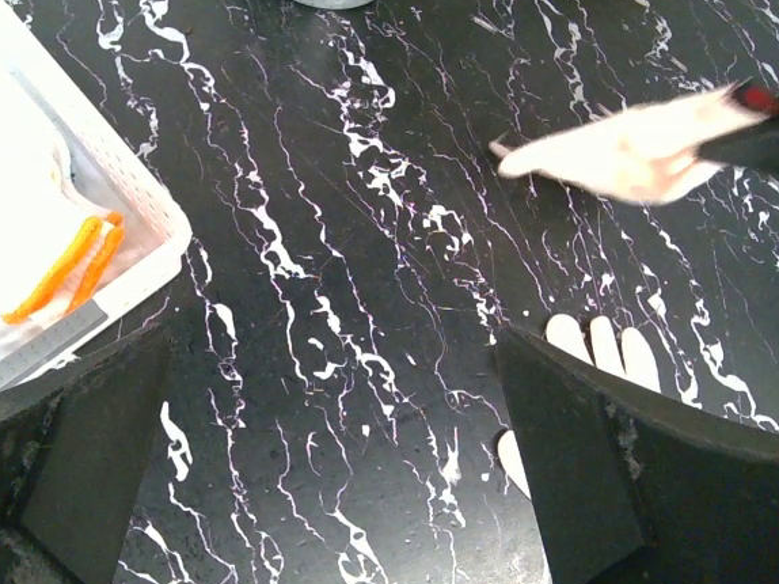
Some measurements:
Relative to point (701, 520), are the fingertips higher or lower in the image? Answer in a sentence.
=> In the image, the fingertips appear higher than point (701, 520).
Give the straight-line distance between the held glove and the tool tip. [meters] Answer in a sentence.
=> It's 0.275 metres.
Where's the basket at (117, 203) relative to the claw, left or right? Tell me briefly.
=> Left, that's it.
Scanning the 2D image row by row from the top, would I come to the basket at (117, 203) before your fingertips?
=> Yes.
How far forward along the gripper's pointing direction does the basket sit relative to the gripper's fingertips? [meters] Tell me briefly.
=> Close to 0.191 metres.
